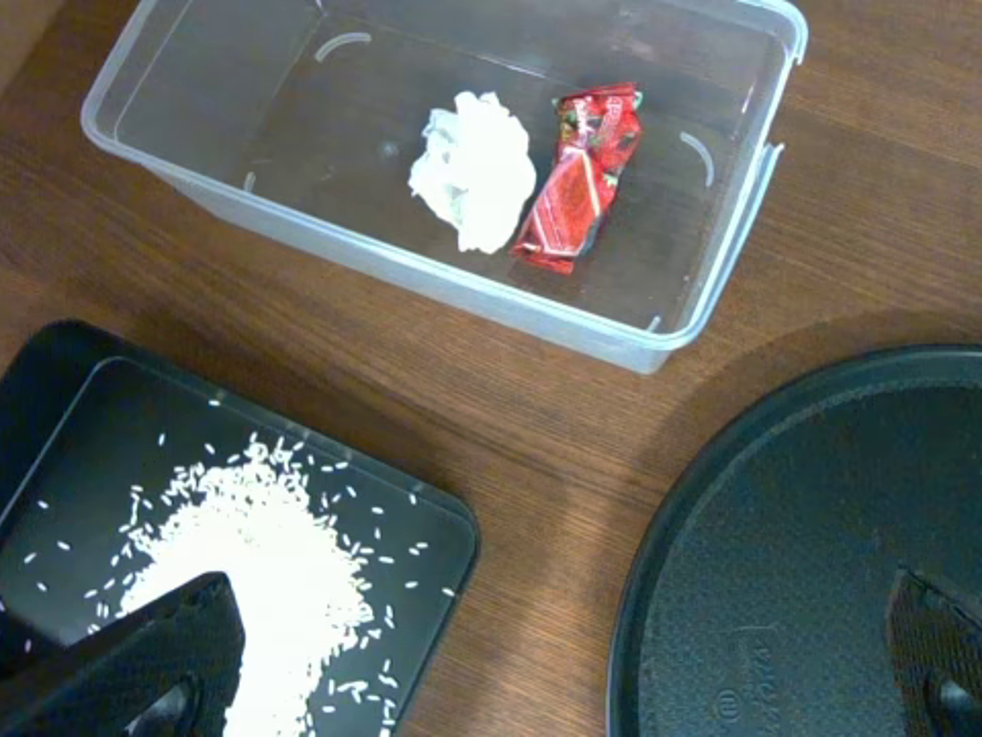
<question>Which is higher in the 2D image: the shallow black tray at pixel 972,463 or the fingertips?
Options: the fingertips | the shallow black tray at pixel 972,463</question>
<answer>the shallow black tray at pixel 972,463</answer>
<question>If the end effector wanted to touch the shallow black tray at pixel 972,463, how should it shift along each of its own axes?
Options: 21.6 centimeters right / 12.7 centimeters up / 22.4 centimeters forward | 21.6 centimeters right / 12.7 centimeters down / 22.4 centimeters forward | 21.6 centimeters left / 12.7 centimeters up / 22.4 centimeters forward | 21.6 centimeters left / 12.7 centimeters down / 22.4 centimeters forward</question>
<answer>21.6 centimeters right / 12.7 centimeters down / 22.4 centimeters forward</answer>
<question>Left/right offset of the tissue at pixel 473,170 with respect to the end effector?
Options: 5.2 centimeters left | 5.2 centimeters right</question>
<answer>5.2 centimeters left</answer>
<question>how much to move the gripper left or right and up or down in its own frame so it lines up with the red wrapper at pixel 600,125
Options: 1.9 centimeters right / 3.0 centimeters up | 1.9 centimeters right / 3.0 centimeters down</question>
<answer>1.9 centimeters right / 3.0 centimeters up</answer>
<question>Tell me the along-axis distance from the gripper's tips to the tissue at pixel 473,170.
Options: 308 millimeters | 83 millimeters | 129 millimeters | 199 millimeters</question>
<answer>308 millimeters</answer>
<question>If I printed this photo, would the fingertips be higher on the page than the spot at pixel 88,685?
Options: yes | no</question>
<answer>yes</answer>
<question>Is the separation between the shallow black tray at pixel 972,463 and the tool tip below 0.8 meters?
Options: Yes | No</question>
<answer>Yes</answer>
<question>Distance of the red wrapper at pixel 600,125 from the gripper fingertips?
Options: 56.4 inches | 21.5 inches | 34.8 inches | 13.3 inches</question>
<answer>13.3 inches</answer>
